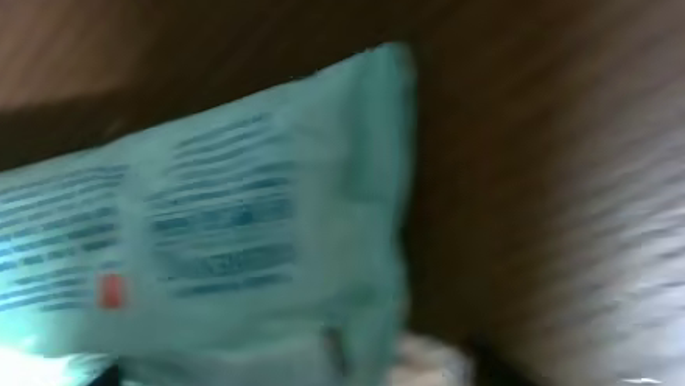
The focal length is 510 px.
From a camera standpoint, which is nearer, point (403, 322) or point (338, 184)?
point (338, 184)

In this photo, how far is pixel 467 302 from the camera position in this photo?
0.306 ft

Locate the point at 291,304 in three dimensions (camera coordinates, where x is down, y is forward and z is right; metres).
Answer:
(0.017, 0.079, -0.008)

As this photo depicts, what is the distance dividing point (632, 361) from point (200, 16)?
94mm

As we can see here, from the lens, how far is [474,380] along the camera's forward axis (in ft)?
0.290

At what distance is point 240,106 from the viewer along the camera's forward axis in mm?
81

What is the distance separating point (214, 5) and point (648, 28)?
0.212 feet

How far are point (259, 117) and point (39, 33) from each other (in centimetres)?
5.4

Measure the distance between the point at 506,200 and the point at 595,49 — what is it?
2.5 centimetres

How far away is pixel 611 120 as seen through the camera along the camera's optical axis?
0.077 m

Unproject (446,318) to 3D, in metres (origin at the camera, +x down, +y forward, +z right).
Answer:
(0.023, 0.095, 0.019)

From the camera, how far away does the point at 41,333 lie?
86 mm

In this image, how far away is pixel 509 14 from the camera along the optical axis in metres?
0.076

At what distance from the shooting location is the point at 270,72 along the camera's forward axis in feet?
0.285

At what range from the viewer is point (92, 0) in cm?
9.0

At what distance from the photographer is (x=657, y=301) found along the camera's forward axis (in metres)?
0.085

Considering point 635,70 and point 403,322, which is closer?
point 635,70

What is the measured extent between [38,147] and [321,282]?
7.3 cm

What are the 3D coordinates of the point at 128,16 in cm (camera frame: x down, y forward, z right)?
(-3.2, 8.9, -3.9)
